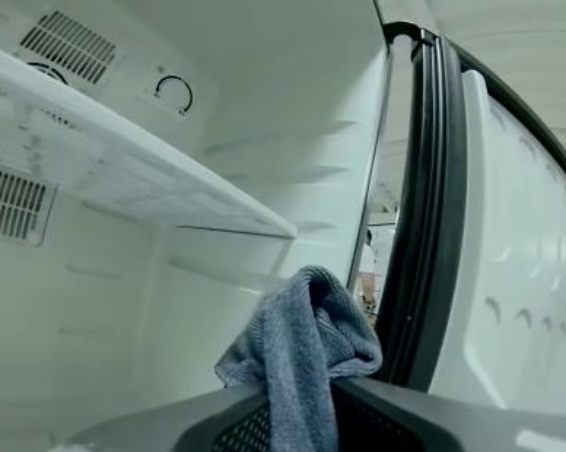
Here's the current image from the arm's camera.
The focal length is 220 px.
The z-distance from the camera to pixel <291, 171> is 0.17 metres.
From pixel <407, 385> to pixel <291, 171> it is 0.16 metres.
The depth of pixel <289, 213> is 0.15 metres.
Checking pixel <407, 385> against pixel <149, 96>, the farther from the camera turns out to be pixel <149, 96>.
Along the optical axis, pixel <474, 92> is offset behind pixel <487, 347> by 0.02 metres.
